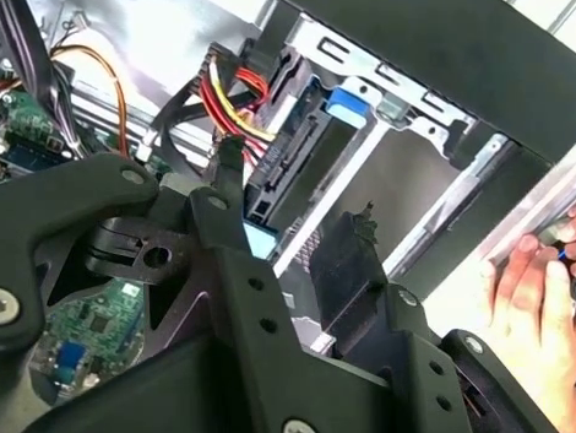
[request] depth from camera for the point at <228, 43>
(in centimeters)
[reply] roughly 33.6 centimeters
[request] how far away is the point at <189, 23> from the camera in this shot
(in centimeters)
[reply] roughly 32.8 centimeters
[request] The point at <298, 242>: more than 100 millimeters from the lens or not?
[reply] yes
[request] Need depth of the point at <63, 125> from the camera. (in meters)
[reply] roughly 0.268 meters
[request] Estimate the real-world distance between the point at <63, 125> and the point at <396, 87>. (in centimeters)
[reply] roughly 18.5 centimeters
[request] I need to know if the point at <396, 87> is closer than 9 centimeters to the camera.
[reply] no
